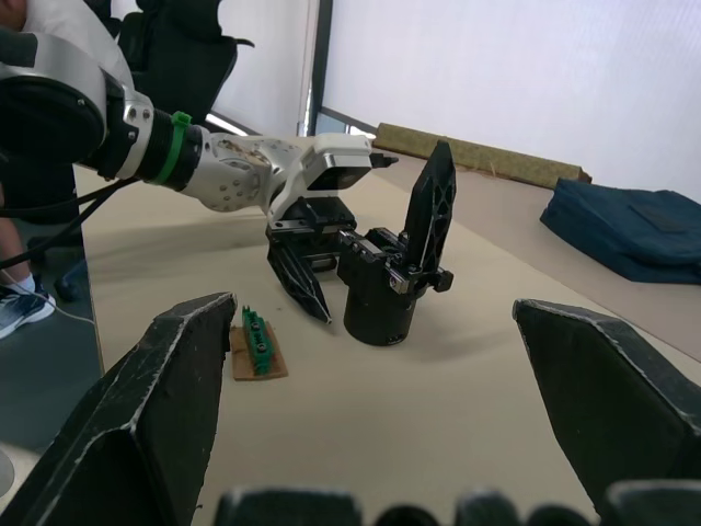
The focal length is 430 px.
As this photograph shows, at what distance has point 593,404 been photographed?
0.244ft

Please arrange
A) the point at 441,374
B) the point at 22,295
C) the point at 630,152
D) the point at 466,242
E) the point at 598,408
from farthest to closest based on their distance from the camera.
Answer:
1. the point at 22,295
2. the point at 630,152
3. the point at 466,242
4. the point at 441,374
5. the point at 598,408

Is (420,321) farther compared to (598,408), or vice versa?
(420,321)

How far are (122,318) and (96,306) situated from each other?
2.3cm

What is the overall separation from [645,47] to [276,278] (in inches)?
33.77

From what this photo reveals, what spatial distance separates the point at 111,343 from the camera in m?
0.247

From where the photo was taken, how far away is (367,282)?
0.270 metres

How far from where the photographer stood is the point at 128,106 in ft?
0.966

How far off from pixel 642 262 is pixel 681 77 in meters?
0.518

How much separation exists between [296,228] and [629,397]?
27.7 centimetres

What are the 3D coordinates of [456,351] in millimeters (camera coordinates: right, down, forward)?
(67, 59, 284)

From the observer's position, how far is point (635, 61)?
810 millimetres

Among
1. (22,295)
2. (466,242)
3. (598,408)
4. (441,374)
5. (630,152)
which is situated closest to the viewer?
(598,408)

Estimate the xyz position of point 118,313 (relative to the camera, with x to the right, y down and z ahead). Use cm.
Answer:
(-14.9, 3.4, 27.1)

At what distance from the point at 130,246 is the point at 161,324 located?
0.312 meters

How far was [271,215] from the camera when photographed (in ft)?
1.117

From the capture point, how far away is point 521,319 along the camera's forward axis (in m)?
0.102

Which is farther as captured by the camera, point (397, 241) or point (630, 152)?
point (630, 152)

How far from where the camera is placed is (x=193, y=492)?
72mm

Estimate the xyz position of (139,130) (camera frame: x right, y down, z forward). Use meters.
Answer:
(-0.151, -0.091, 0.302)

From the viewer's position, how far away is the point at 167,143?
0.316m

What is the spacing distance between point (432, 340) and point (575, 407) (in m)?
0.213
